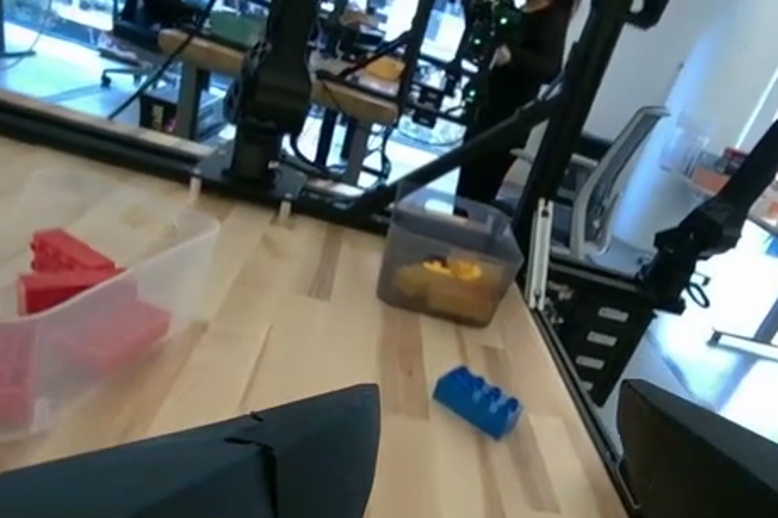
<question>Starting at the red block located at <63, 253> and applying the offset to the blue block located at <474, 399> twice, on which side of the blue block located at <474, 399> do you land, left or right?</question>
<answer>right</answer>
<question>A guess about which side of the red block located at <63, 253> the blue block located at <474, 399> is on turned out incorrect. Which side was guessed, right or left?</question>
<answer>left</answer>
